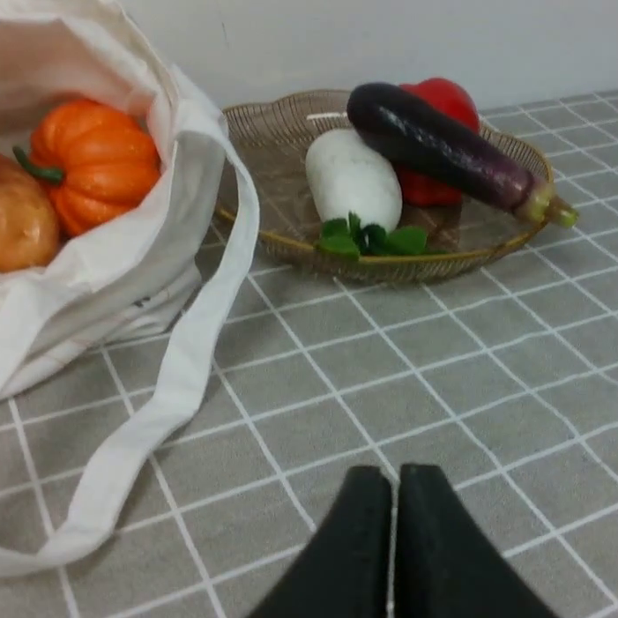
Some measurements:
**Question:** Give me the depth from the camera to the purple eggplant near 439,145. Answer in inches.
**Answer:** Around 19.5 inches.

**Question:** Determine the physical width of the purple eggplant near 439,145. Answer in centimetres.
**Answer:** Around 3.7 centimetres.

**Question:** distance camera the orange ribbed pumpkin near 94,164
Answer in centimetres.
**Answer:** Around 44.1 centimetres.

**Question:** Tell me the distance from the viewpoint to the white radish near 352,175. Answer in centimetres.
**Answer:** Around 48.8 centimetres.

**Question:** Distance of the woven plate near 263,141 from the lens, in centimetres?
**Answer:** Around 58.9 centimetres.

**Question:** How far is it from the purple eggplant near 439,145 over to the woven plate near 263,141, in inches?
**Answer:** Around 6.2 inches.

